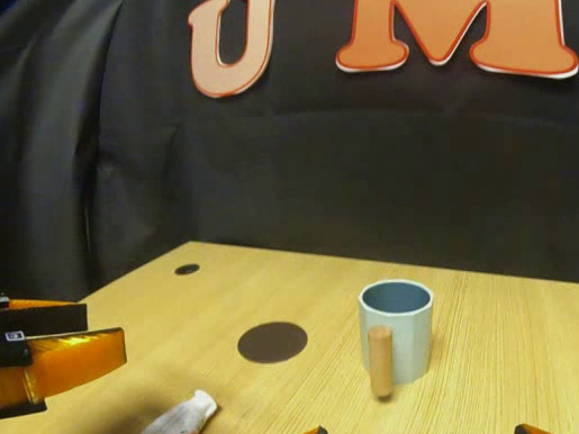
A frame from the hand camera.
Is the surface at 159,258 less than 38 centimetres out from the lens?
no
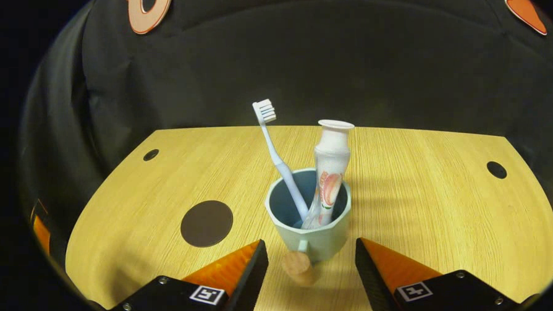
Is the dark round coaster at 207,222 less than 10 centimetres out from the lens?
no
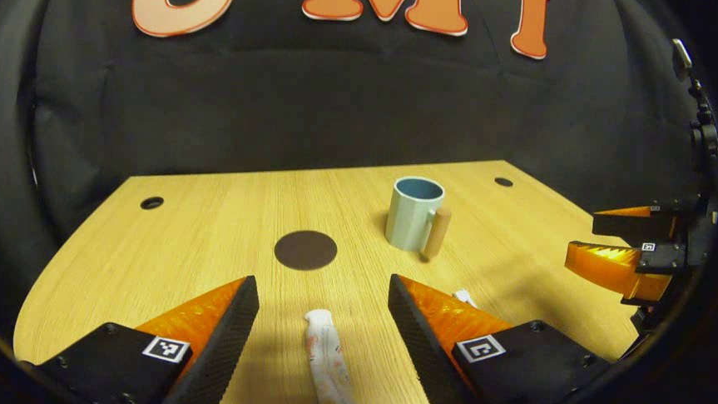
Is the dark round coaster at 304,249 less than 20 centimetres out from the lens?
no
